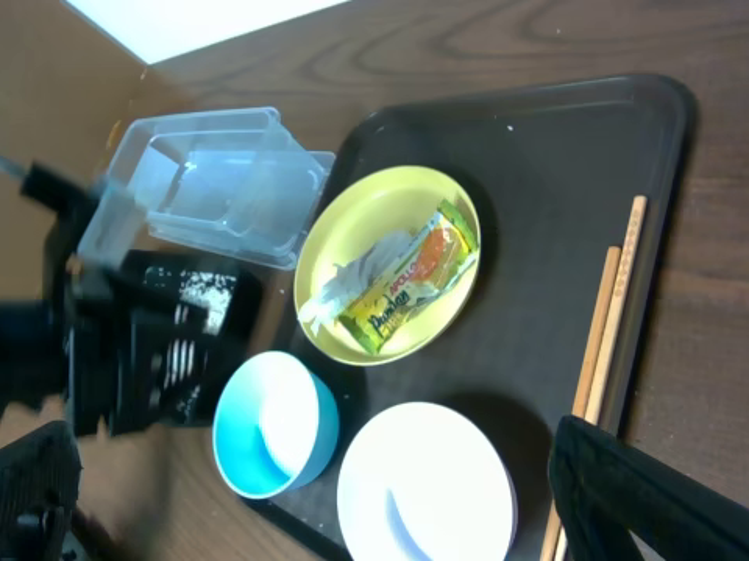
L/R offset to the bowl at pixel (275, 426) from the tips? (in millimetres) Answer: Just about 29 millimetres to the left.
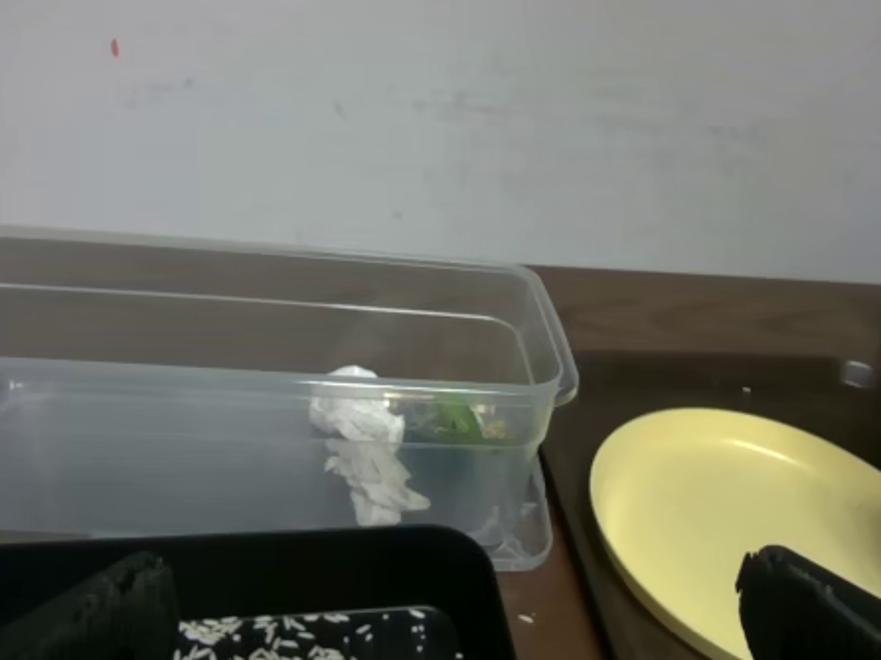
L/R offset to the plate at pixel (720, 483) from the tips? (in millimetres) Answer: Just about 151 millimetres to the right.
